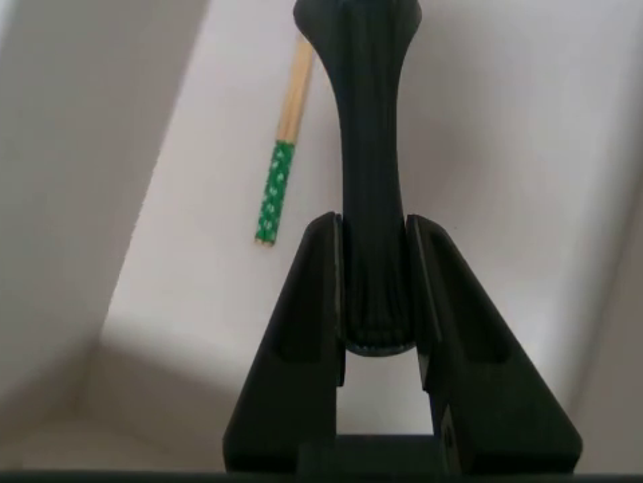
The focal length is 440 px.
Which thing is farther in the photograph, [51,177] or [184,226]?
[184,226]

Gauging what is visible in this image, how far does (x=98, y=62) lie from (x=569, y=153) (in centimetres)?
29.6

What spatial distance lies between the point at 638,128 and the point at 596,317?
12.7cm

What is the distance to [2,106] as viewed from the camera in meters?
0.21

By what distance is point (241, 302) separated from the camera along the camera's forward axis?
0.31 meters

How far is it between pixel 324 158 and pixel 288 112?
0.04 m

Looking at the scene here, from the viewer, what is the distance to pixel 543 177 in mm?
286

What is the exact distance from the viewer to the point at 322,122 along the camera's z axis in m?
0.31

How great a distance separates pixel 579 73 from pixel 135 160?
306 mm

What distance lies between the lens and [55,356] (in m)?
0.30

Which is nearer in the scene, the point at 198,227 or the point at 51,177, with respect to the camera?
the point at 51,177

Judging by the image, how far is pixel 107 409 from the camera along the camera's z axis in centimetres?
32.5

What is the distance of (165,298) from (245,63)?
180mm

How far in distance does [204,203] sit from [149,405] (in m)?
0.15

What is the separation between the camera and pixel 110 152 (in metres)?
0.28

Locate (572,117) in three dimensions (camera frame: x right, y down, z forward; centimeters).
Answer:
(16.7, -8.3, 28.4)

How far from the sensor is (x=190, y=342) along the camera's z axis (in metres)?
0.32

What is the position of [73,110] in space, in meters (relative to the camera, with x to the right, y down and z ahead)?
(-0.137, -0.072, 0.247)

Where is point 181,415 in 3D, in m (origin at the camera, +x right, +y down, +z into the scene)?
(-0.101, 0.125, 0.318)

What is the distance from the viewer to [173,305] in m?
0.32
